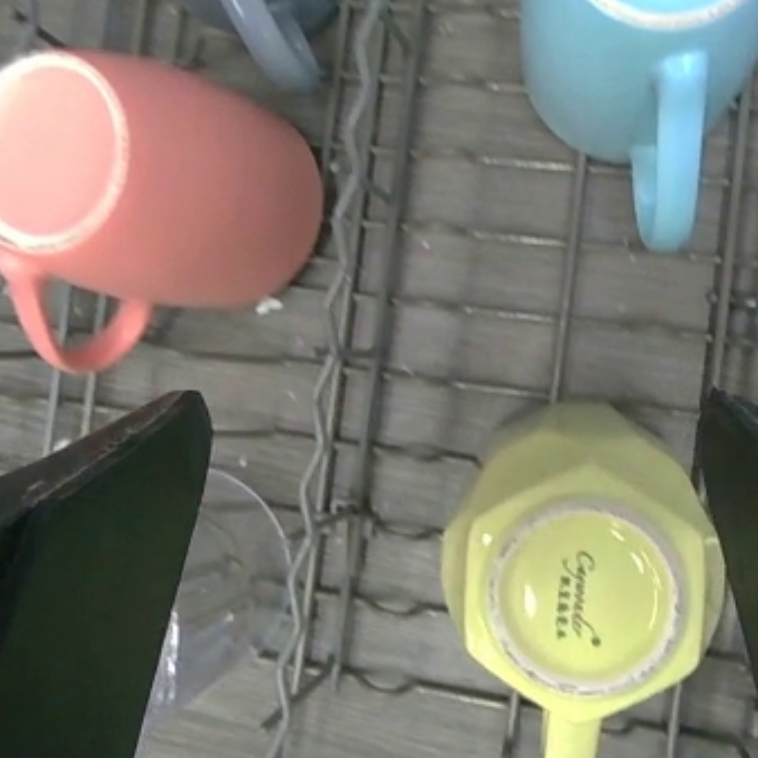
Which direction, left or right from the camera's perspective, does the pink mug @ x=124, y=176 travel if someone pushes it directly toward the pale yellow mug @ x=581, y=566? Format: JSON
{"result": "right"}
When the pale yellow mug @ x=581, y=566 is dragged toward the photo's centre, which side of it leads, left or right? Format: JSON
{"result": "left"}
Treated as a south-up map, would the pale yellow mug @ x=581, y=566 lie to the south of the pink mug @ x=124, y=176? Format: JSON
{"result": "no"}
